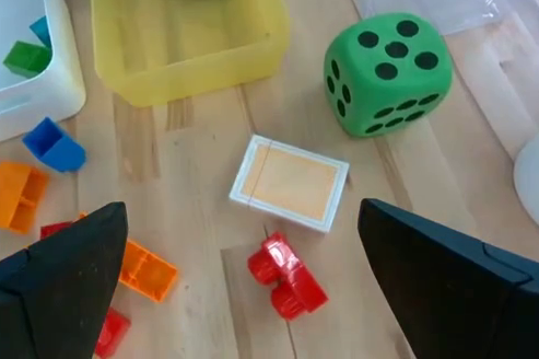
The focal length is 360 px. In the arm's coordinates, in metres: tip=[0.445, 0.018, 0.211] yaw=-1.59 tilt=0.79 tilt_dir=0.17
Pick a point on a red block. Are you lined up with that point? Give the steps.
Red block: at (299, 294)
Going straight down, the gripper lands at: (276, 278)
Offset right in the image: about 0.017 m
Offset up in the image: about -0.013 m
Image right, in the arm's axes = (cos(yaw), sin(yaw)) = (cos(-1.59), sin(-1.59)) = (-0.019, -1.000)
Image up, in the arm's axes = (-sin(yaw), cos(yaw)) = (1.000, -0.019)
Move = offset right * image right + offset up * image up = 0.017 * (-0.019, -1.000) + (-0.013) * (1.000, -0.019) = (-0.013, -0.017) m
Goal = tip + move = (0.445, 0.018) + (-0.013, -0.017) = (0.432, 0.001) m
Length of the move = sqrt((-0.013)^2 + (-0.017)^2) = 0.021 m
Lined up (within 0.02 m)? 0.021 >= 0.02, so no
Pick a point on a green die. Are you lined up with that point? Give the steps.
Green die: at (388, 67)
Going straight down, the gripper lands at: (276, 278)
Offset right in the image: about 0.098 m
Offset up in the image: about 0.150 m
Image right, in the arm's axes = (cos(yaw), sin(yaw)) = (cos(-1.59), sin(-1.59)) = (-0.019, -1.000)
Image up, in the arm's axes = (-sin(yaw), cos(yaw)) = (1.000, -0.019)
Move = offset right * image right + offset up * image up = 0.098 * (-0.019, -1.000) + 0.150 * (1.000, -0.019) = (0.148, -0.101) m
Goal = tip + move = (0.445, 0.018) + (0.148, -0.101) = (0.593, -0.083) m
Length of the move = sqrt(0.148^2 + (-0.101)^2) = 0.179 m
Lined up (within 0.02 m)? 0.179 >= 0.02, so no
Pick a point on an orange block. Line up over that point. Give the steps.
Orange block: at (14, 182)
Going straight down, the gripper lands at: (276, 278)
Offset right in the image: about -0.240 m
Offset up in the image: about 0.086 m
Image right, in the arm's axes = (cos(yaw), sin(yaw)) = (cos(-1.59), sin(-1.59)) = (-0.019, -1.000)
Image up, in the arm's axes = (-sin(yaw), cos(yaw)) = (1.000, -0.019)
Move = offset right * image right + offset up * image up = -0.240 * (-0.019, -1.000) + 0.086 * (1.000, -0.019) = (0.091, 0.238) m
Goal = tip + move = (0.445, 0.018) + (0.091, 0.238) = (0.536, 0.256) m
Length of the move = sqrt(0.091^2 + 0.238^2) = 0.255 m
Lined up before moving (within 0.02 m)? 0.255 >= 0.02, so no
